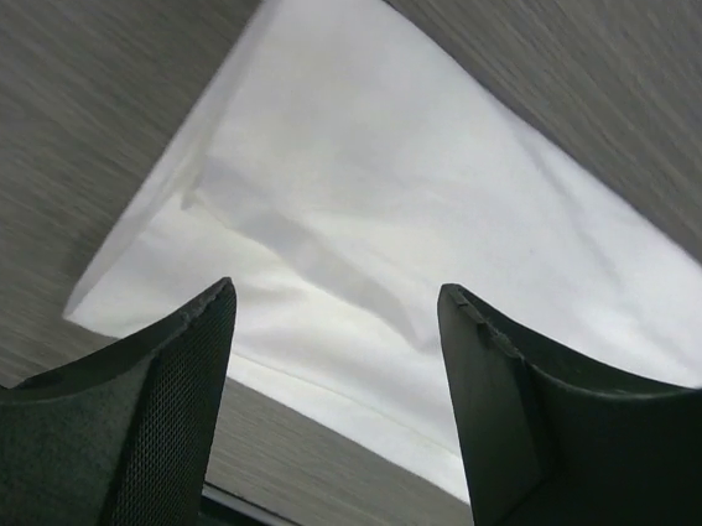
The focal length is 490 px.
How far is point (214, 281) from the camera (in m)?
0.243
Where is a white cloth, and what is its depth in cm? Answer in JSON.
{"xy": [343, 173], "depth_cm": 23.5}
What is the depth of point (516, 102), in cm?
23.7
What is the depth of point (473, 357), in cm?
11.1
